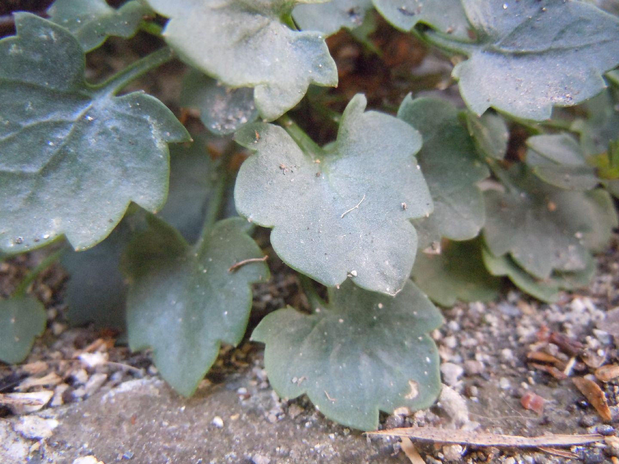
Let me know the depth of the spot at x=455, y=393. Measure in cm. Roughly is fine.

Close to 9 cm.

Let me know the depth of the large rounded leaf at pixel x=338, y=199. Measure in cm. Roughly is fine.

Close to 9 cm.

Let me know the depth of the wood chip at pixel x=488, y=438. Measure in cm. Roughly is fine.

Close to 9 cm.

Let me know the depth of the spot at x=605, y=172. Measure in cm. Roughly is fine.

Close to 11 cm.

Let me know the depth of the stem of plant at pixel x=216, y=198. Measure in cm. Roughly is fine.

Close to 11 cm.

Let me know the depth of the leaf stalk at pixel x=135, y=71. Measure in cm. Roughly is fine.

Close to 10 cm.

